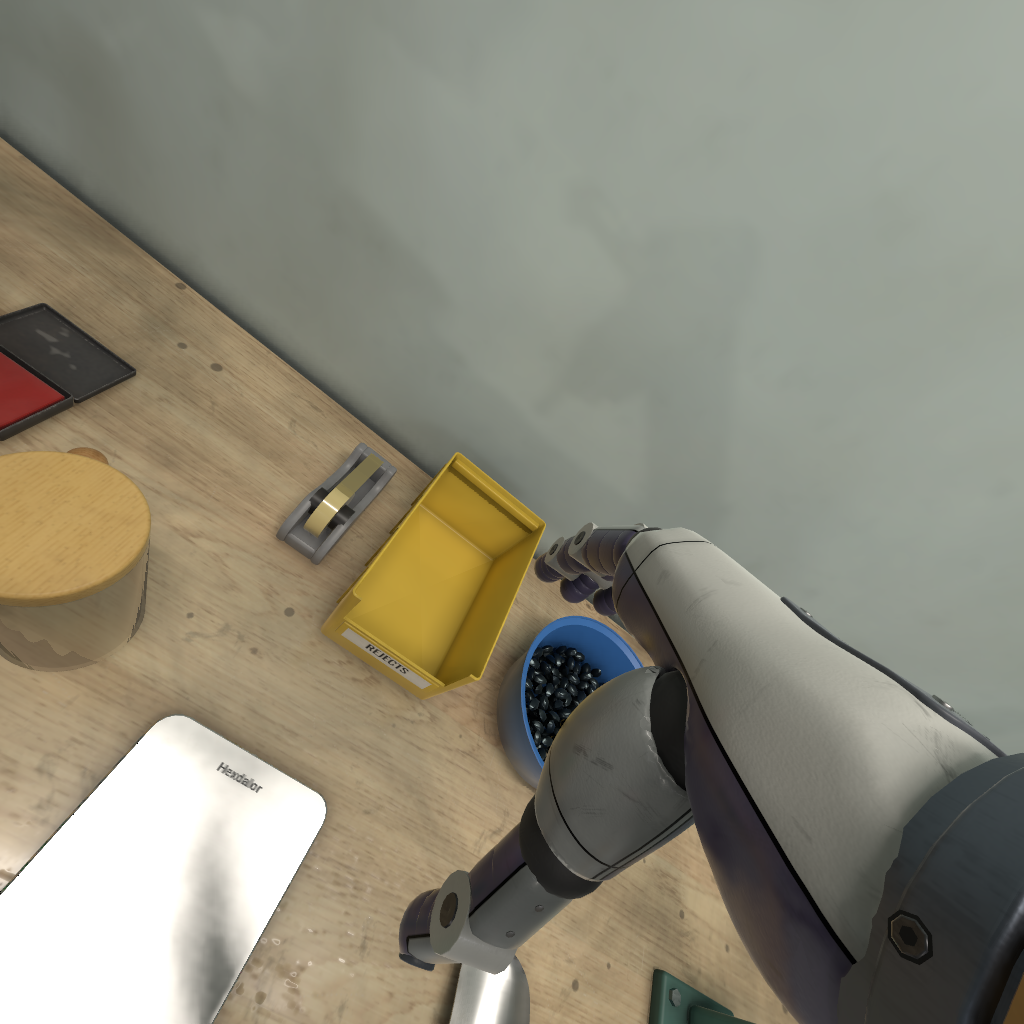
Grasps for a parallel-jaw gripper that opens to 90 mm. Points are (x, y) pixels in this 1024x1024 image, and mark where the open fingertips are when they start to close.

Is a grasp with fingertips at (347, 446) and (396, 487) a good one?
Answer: No

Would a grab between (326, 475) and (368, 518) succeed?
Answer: Yes

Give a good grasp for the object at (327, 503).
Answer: [[316, 475], [369, 514]]

